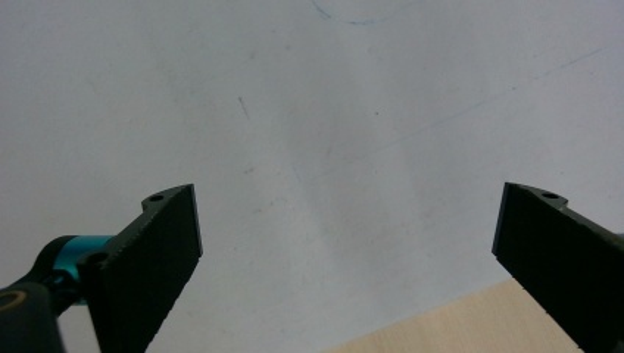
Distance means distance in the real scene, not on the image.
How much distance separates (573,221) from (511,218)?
0.022m

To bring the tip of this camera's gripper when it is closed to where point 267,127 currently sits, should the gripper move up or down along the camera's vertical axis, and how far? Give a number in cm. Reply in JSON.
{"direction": "up", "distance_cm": 3.7}

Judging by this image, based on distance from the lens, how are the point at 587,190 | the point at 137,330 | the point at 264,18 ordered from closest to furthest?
the point at 137,330, the point at 264,18, the point at 587,190

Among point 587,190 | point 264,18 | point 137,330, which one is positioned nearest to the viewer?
point 137,330

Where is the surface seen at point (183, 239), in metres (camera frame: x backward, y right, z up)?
(-0.090, -0.036, -0.018)

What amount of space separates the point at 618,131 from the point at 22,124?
37.8 cm

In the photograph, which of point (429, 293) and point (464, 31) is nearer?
point (464, 31)

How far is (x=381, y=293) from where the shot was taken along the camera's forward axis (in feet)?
0.733

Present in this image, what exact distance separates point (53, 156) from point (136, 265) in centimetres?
19.0

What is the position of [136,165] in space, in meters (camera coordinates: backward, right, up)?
(-0.205, -0.113, 0.007)

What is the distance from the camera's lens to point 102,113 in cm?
19.9

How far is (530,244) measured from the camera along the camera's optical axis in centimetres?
8.5

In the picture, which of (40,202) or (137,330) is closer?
(137,330)

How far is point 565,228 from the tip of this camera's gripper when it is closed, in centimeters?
6.4

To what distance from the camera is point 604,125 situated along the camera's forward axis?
20.3 cm

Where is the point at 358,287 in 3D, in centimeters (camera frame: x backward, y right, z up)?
(-22.2, 3.3, -7.8)

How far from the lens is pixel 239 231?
0.214 m

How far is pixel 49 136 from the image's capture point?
201mm

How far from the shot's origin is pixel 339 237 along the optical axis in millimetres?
216

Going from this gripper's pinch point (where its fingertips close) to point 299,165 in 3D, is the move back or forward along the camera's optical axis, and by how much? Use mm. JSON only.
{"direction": "forward", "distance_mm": 94}

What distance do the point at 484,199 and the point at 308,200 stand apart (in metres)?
0.117

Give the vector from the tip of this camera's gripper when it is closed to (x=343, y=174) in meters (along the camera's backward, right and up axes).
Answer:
(-0.095, 0.012, 0.008)

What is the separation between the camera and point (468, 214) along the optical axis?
21.3 cm

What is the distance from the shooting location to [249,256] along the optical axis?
0.714ft

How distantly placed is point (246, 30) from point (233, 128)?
60mm

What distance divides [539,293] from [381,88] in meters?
0.144

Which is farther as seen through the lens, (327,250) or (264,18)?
(327,250)
